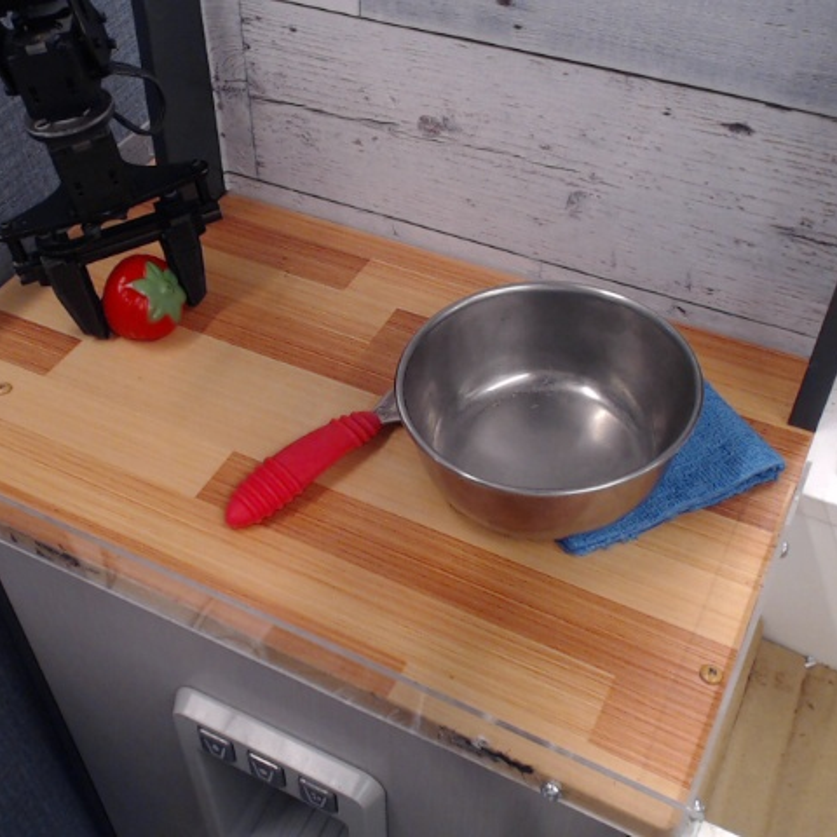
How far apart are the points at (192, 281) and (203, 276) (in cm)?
0.6
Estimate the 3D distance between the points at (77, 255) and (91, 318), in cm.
3.2
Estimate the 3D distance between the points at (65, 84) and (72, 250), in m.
0.083
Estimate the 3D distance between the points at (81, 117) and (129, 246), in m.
0.072
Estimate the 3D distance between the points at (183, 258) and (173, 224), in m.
0.018
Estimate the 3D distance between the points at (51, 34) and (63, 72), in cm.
1.6
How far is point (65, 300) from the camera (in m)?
0.502
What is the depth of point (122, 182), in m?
0.478
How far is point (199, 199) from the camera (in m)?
0.508
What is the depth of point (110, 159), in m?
0.469
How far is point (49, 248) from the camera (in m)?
0.492
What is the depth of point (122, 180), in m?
0.477
